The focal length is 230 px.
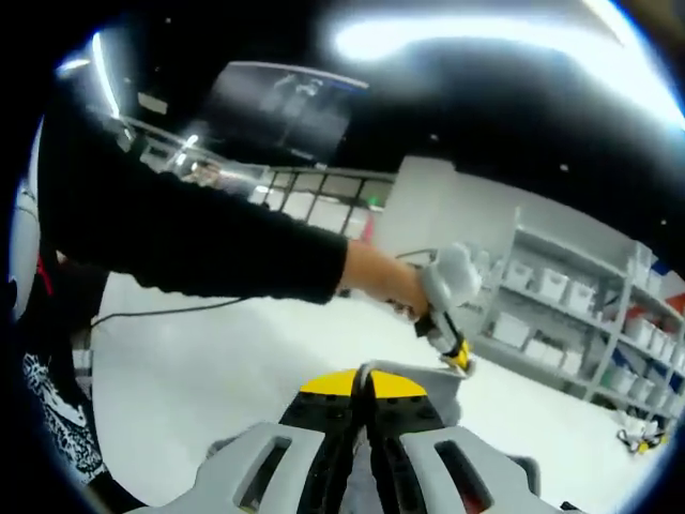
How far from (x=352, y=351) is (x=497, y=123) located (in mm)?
2534

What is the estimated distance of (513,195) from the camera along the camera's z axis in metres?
2.293

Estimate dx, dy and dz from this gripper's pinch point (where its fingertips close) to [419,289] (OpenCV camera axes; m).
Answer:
(0.069, -0.027, 0.162)

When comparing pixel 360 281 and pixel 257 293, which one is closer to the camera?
pixel 257 293

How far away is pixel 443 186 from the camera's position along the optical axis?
270.5 centimetres

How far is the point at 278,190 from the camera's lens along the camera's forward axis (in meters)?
5.472

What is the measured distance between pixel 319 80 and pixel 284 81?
0.123 metres

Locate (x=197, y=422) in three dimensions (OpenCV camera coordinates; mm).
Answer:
(-175, 169, 157)

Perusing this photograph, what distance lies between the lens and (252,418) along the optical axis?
8.31 inches

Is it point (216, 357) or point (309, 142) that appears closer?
point (216, 357)

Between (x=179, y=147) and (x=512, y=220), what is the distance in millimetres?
6300

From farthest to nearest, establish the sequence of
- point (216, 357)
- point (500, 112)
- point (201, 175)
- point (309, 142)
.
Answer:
point (201, 175) > point (500, 112) > point (309, 142) > point (216, 357)

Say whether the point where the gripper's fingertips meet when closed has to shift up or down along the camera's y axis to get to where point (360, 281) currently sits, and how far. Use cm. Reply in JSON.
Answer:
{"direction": "up", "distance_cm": 3.9}

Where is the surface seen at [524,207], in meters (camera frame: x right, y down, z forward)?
(2.084, -0.754, 2.196)

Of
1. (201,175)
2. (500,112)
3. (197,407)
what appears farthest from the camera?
(201,175)

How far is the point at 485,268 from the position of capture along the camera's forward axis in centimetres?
239.1

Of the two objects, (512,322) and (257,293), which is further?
(512,322)

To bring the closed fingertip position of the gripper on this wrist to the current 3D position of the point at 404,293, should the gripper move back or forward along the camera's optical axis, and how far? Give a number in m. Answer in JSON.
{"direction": "forward", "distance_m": 0.164}

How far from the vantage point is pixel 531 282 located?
177.1 centimetres

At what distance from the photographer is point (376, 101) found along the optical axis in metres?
2.249

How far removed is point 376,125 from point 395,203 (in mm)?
1214

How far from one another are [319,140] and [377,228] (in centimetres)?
246.0

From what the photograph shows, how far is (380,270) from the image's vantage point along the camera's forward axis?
0.946 feet

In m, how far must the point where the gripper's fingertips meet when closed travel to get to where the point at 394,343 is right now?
0.651

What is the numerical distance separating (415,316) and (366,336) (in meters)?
0.410

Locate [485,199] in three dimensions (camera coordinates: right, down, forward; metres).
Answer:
(1.630, -0.868, 2.481)

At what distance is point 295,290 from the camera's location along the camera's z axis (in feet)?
0.819
